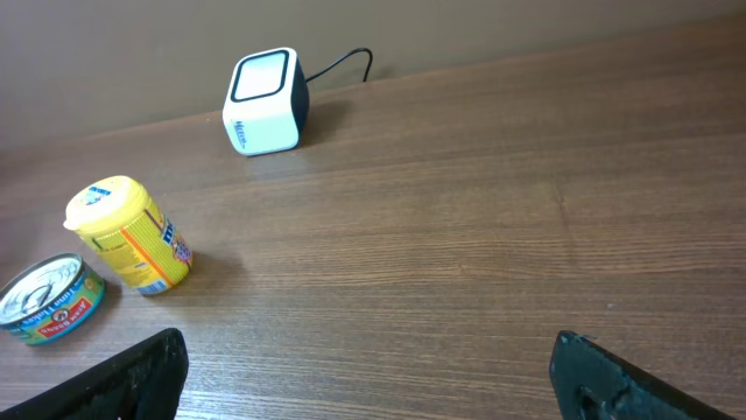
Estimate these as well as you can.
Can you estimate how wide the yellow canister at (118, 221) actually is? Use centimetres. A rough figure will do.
~6 centimetres

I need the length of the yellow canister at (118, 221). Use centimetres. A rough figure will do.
~10 centimetres

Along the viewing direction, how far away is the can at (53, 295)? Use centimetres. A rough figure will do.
~30 centimetres

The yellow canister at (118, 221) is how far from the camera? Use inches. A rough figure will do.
~11 inches

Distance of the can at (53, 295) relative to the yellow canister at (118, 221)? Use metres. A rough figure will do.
~0.10 metres

